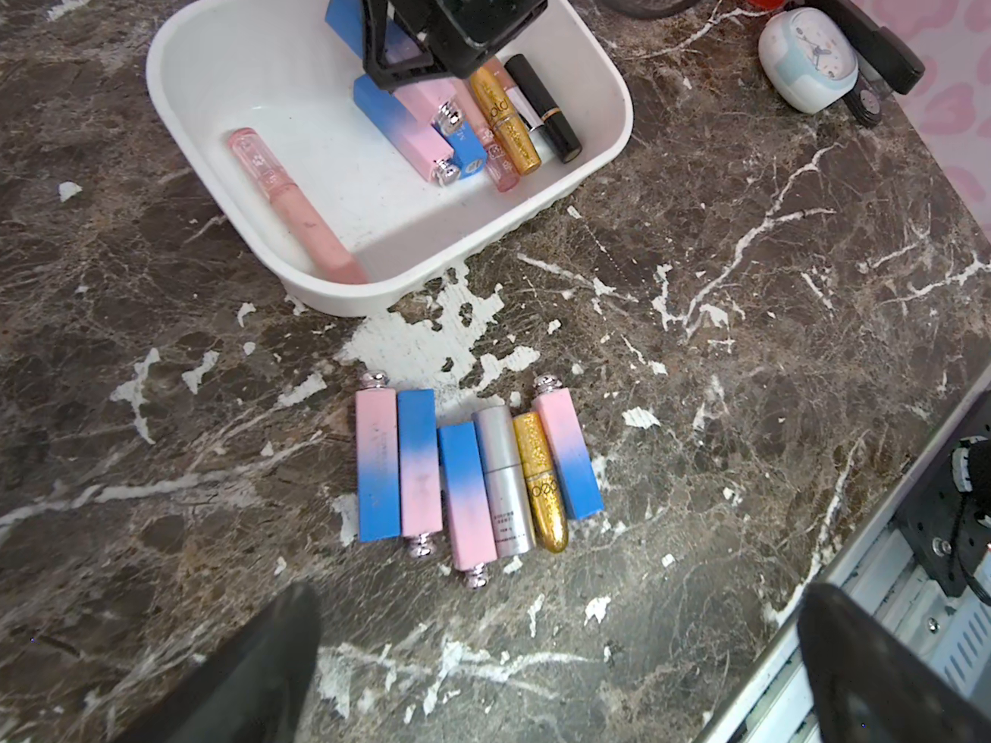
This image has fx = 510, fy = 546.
Q1. What distance is the gold lipstick @ x=549, y=515 from the camera at?
A: 284 millimeters
B: 464 millimeters
C: 174 millimeters
A1. A

Q2. Point the gripper at the white storage box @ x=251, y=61: going by the camera picture, up or down?
A: down
B: up
A2. B

Q3. How far is the gold lipstick @ x=549, y=515 laterally from where the fingertips are?
A3. 6 millimeters to the left

Q4. Guess how far the white storage box is from the lens.
A: 282 millimeters
B: 143 millimeters
C: 201 millimeters
A4. A

Q5. Would a move to the left bring the gripper in line with the white storage box?
A: No
B: Yes
A5. B

